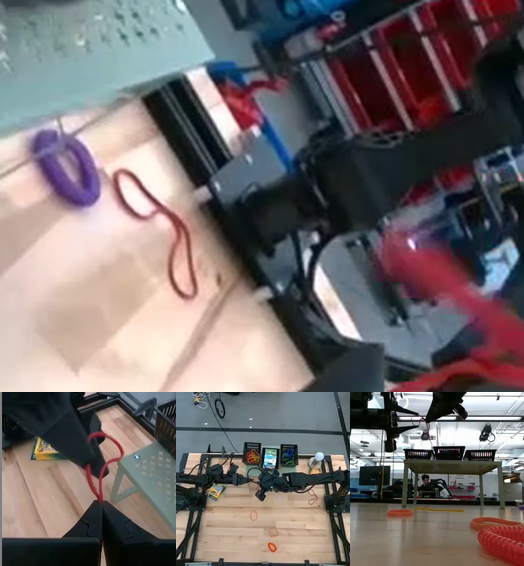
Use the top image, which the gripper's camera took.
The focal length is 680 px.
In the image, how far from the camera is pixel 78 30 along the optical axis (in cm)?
25.9

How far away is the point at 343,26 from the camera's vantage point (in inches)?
155.86

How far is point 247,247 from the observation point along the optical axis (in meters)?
0.64

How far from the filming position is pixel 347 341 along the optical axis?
2.222 ft

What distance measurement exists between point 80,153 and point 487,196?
3.84 meters

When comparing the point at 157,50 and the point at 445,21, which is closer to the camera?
the point at 157,50

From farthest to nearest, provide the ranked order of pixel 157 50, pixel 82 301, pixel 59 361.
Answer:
pixel 82 301, pixel 59 361, pixel 157 50

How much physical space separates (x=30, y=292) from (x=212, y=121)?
1.071 feet

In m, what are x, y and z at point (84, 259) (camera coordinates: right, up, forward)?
(-0.108, -0.041, 0.462)

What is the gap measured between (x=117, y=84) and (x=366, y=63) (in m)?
3.85

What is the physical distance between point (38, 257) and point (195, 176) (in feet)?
0.77

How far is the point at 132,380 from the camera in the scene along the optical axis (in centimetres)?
44.2

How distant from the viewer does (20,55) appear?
8.74 inches

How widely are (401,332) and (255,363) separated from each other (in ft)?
12.19

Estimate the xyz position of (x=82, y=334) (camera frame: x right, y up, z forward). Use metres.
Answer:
(-0.102, -0.082, 0.425)

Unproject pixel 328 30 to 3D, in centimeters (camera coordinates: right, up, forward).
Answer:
(39.5, 94.1, 396.5)

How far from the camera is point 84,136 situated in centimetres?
53.2

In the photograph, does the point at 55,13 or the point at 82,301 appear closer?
the point at 55,13

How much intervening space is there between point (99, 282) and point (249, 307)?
0.633 ft

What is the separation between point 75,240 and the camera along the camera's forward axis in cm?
46.6

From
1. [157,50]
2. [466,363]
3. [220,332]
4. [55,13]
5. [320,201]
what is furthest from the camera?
[320,201]

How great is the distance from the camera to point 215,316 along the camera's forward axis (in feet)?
1.86

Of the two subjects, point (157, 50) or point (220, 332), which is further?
point (220, 332)
